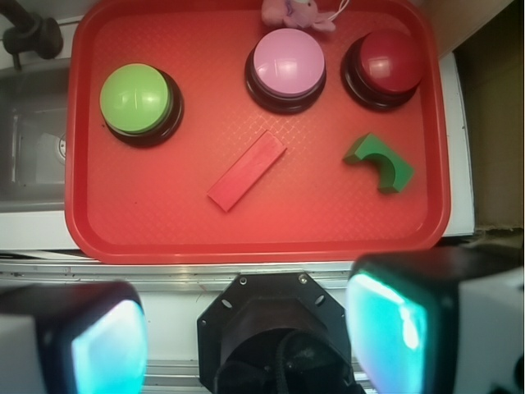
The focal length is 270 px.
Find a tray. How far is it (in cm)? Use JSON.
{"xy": [90, 229], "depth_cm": 28.1}
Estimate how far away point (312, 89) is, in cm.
26.7
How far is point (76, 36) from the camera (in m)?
0.28
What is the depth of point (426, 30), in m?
0.29
